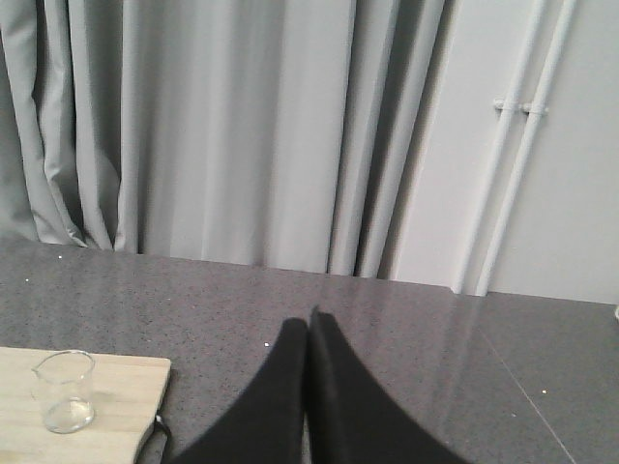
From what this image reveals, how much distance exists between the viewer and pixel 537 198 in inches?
33.94

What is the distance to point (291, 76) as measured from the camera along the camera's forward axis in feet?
2.52

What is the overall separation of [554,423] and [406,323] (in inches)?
9.57

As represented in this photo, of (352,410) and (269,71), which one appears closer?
(352,410)

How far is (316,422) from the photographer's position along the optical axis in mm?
90

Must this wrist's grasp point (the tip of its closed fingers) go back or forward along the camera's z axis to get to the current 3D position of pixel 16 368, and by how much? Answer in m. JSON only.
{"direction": "forward", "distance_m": 0.393}

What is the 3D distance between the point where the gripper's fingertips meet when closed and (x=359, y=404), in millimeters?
42

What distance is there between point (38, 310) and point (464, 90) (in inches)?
28.47

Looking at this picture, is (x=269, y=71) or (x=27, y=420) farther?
(x=269, y=71)

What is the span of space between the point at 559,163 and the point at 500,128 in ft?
0.46

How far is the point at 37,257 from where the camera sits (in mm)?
777

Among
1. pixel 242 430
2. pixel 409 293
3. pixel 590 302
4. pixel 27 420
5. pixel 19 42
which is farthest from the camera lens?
pixel 590 302

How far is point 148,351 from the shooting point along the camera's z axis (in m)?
0.60

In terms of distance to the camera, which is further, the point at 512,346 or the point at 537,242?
the point at 537,242

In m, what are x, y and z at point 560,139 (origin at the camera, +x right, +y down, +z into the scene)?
(0.429, -0.142, 0.827)

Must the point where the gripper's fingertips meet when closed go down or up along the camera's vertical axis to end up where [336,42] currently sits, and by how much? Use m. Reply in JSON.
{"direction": "up", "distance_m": 0.313}

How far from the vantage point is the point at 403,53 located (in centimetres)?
79.4

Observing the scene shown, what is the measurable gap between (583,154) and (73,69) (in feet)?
2.82

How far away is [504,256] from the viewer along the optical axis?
0.90 meters

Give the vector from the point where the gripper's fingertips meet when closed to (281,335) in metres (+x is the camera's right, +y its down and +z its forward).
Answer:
(-0.007, -0.008, -0.017)

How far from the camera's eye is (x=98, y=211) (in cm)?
80.6

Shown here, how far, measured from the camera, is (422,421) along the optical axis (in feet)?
1.81

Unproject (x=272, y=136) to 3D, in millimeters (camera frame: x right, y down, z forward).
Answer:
(-69, -145, 806)

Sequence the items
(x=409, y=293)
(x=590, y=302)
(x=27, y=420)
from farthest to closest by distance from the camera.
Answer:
(x=590, y=302), (x=409, y=293), (x=27, y=420)

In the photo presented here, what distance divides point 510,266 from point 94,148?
0.77 m

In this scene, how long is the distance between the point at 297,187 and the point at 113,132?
1.036 ft

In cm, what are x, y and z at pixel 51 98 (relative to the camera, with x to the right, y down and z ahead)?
(-40.0, -18.9, 73.2)
